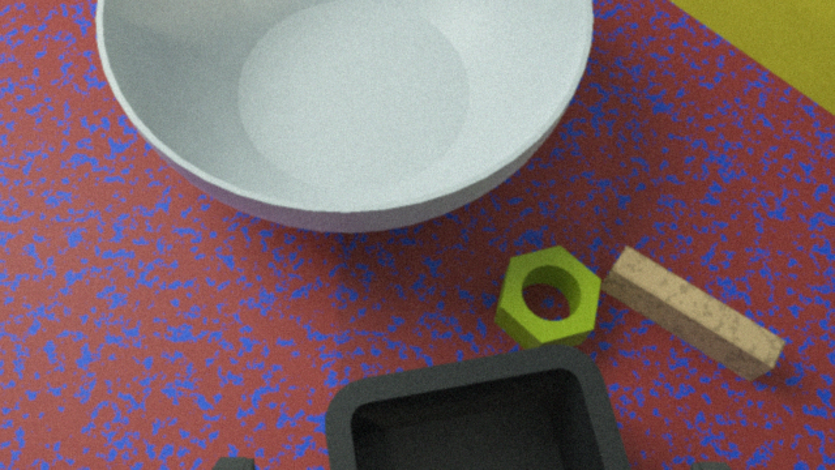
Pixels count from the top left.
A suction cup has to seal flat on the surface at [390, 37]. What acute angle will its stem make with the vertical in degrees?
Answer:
about 0°
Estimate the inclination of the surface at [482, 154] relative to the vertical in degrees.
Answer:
about 49°
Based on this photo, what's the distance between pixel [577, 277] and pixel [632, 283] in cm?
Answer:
about 1.9 cm
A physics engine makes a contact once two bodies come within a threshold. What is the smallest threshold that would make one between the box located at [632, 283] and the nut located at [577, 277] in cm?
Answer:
about 0.5 cm
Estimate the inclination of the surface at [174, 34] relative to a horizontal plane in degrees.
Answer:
about 50°
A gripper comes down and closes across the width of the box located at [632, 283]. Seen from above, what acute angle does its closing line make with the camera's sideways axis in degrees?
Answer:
about 60°
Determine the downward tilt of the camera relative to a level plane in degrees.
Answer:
about 64°
